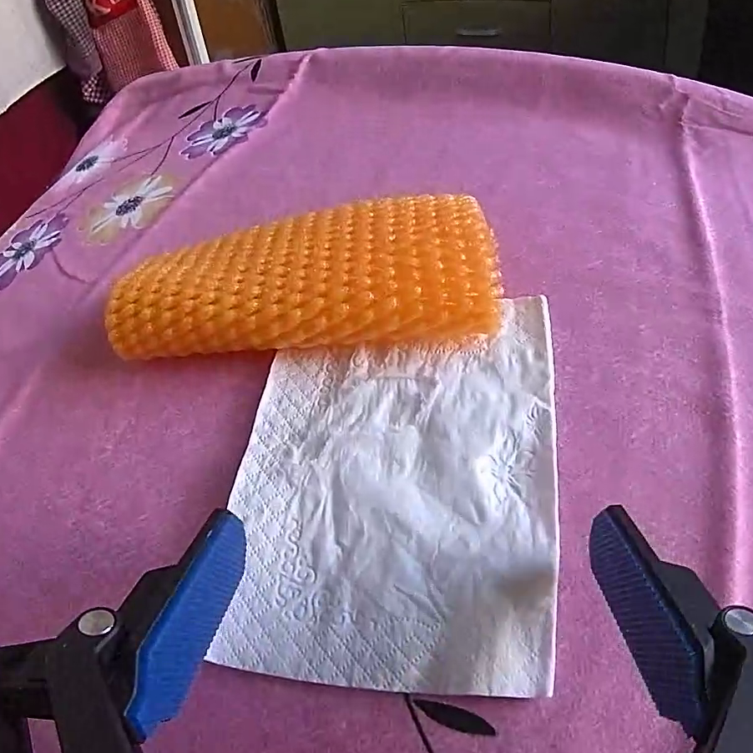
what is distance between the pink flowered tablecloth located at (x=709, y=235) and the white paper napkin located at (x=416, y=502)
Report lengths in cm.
17.7
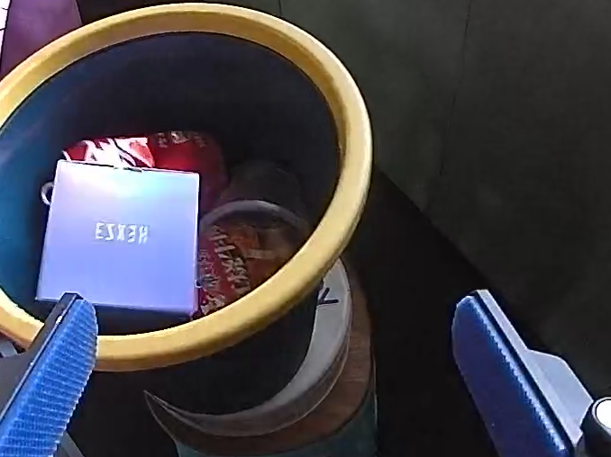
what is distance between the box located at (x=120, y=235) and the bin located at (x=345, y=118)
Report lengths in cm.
12.7
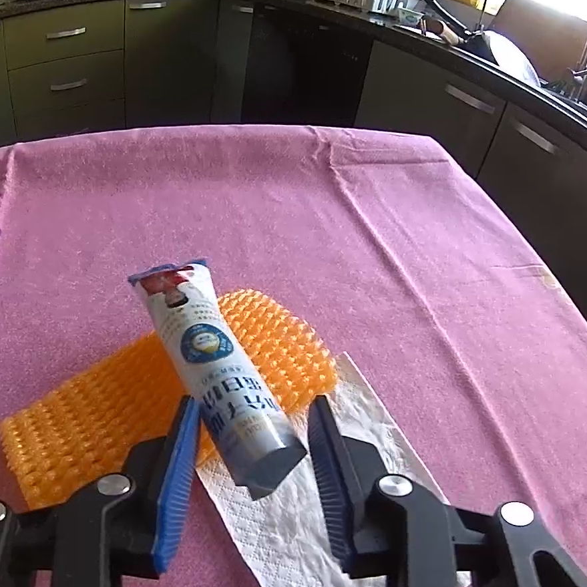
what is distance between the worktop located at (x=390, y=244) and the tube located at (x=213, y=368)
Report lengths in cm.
20.4
